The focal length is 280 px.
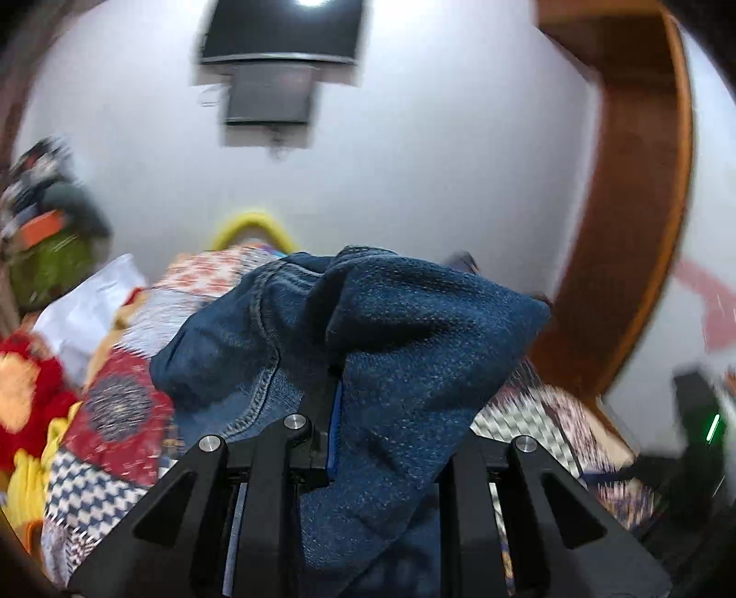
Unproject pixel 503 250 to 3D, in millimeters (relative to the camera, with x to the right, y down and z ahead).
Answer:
(887, -307, 1708)

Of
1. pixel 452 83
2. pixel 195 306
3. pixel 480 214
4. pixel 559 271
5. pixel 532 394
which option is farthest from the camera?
pixel 559 271

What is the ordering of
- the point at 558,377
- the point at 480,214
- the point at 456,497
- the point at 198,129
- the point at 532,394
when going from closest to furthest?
the point at 456,497 → the point at 532,394 → the point at 198,129 → the point at 558,377 → the point at 480,214

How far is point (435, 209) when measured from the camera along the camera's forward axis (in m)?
1.459

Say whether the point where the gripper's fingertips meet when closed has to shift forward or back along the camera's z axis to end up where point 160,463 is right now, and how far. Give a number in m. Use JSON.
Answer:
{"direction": "forward", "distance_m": 0.090}

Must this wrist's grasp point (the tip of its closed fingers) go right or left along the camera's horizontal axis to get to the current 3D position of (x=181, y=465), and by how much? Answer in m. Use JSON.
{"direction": "left", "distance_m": 0.044}

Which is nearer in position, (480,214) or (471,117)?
(471,117)

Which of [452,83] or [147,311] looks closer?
[147,311]

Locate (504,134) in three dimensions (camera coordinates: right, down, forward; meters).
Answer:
(0.783, -0.938, 1.302)

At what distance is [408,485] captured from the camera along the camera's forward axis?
58mm

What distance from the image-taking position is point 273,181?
119.6 cm

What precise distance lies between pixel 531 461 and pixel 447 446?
0.022 meters

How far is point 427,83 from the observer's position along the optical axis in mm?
1092

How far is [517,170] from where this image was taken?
143.5 centimetres

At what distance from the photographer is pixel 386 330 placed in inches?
3.11

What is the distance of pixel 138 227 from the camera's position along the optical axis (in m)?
1.078

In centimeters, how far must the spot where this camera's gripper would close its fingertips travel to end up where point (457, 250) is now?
161.4

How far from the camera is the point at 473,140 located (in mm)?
1292

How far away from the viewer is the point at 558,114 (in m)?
1.274

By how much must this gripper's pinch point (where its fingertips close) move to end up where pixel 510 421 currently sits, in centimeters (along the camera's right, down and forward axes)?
(20.9, 15.0, 22.2)

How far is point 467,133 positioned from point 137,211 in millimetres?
1784

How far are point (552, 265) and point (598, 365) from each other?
2.884ft

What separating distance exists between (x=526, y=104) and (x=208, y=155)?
1788mm

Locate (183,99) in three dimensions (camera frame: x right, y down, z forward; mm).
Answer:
(-864, -917, 854)

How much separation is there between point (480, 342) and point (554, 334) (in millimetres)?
2074

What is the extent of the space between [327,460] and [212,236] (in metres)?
1.453
